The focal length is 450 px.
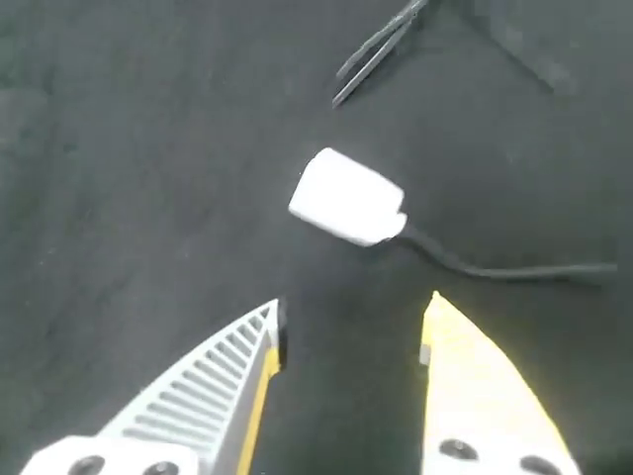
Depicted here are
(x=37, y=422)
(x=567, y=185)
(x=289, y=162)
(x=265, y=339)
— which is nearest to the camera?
(x=265, y=339)

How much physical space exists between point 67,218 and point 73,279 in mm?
28

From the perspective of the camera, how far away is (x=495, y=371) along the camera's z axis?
0.091 m

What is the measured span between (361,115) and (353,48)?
0.039m

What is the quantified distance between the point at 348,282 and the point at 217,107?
11.2cm

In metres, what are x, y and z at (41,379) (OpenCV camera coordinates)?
(-0.114, 0.063, 0.193)

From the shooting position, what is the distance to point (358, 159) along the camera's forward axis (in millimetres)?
243

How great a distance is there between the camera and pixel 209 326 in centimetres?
21.2

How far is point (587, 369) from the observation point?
256mm

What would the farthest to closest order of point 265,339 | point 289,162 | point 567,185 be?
point 567,185 → point 289,162 → point 265,339

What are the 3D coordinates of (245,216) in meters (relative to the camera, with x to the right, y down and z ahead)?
(-0.030, -0.008, 0.224)

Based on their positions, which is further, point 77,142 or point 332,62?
point 332,62

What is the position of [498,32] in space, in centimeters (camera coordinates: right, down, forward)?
(11.7, -12.2, 27.6)

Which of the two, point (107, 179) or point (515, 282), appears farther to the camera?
point (515, 282)

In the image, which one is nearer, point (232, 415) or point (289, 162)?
point (232, 415)

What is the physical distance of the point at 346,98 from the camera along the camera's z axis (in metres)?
0.247

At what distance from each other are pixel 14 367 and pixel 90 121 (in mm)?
115

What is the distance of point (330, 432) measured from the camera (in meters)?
0.218

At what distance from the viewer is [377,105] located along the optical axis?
0.821 ft

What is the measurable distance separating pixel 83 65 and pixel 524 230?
9.83 inches

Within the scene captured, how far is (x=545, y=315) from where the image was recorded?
0.837ft

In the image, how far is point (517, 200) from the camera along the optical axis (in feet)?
0.859

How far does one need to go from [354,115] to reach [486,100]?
8.4cm
